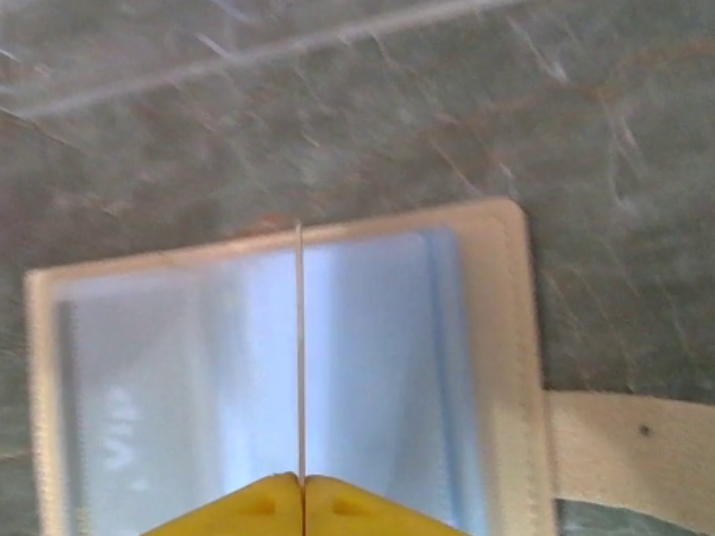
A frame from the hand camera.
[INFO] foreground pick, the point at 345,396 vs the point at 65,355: point at 345,396
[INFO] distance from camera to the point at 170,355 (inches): 7
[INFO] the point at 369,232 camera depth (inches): 6
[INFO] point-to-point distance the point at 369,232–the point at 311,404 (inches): 2
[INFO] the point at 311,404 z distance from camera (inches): 6
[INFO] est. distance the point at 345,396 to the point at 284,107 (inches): 3
